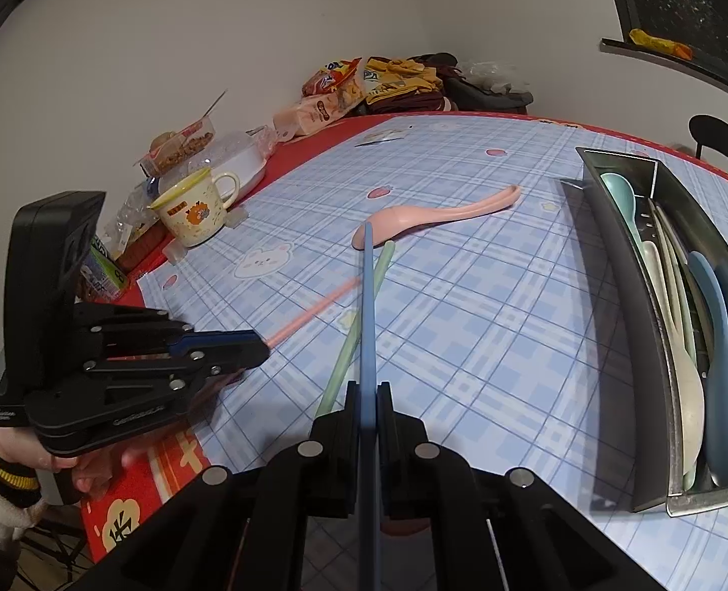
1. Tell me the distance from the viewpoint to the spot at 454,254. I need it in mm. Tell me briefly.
That's 212 mm.
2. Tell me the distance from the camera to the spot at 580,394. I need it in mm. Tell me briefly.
Somewhere near 114 mm.
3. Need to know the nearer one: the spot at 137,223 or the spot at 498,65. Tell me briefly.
The spot at 137,223 is nearer.
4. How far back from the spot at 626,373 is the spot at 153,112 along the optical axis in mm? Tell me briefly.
Approximately 418 mm.
